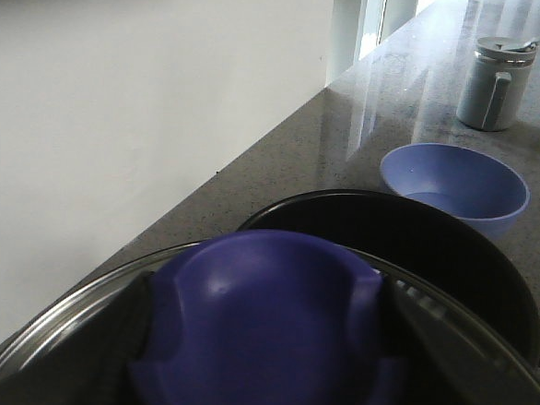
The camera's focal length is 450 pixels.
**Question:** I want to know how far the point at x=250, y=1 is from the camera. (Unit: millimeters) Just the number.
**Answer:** 529

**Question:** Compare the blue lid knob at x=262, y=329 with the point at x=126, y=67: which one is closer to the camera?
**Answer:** blue lid knob at x=262, y=329

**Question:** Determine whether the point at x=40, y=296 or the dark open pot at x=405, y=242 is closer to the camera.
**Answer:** dark open pot at x=405, y=242

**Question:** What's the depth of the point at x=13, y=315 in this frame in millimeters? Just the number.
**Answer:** 385

